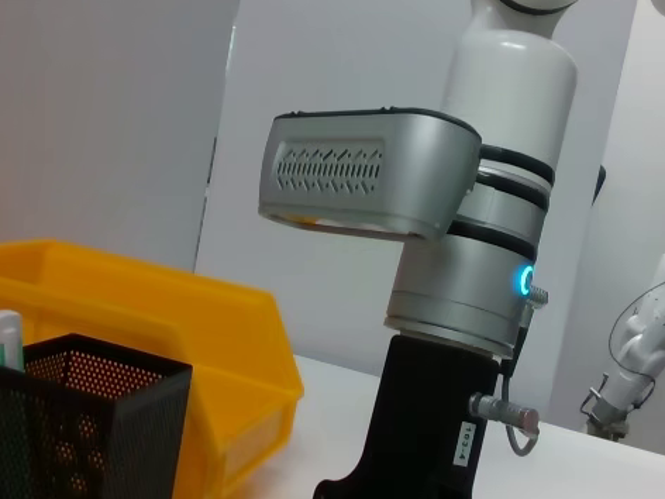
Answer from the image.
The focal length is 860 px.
**The pen holder at (x=75, y=458) is how far from the camera? Roughly is fine.**
It's 36cm away.

**Give an estimate of the distance between the glue at (x=4, y=339) and the pen holder at (x=75, y=458). Roughly is fine.**
I get 6cm.

**How far away does the glue at (x=4, y=339) sit from the point where this was shot? Roughly is fine.**
Estimated at 38cm.

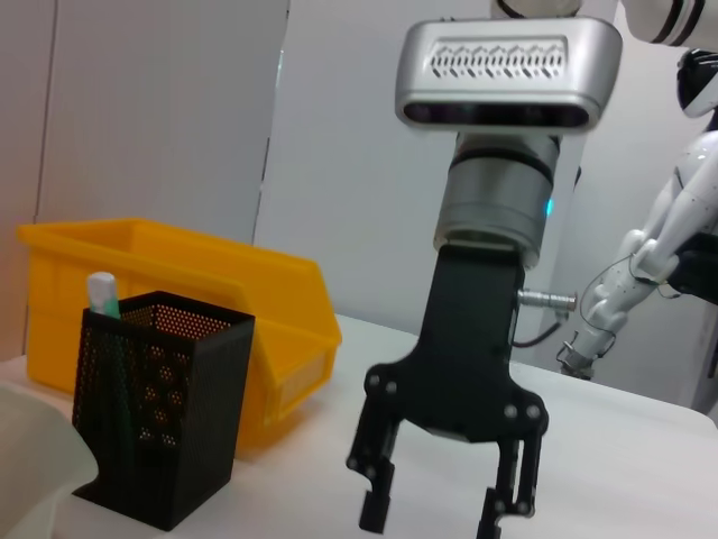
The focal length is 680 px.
**Point (x=661, y=127) is how far from the camera? Roughly is fine.**
It's 234cm away.

**Give an estimate of the distance between the trash can at (x=168, y=281) and point (x=690, y=231). Roughly is fine.**
I get 170cm.

**How far away does the trash can at (x=168, y=281) sit from the point where this was shot? Roughly is fine.**
Estimated at 47cm.

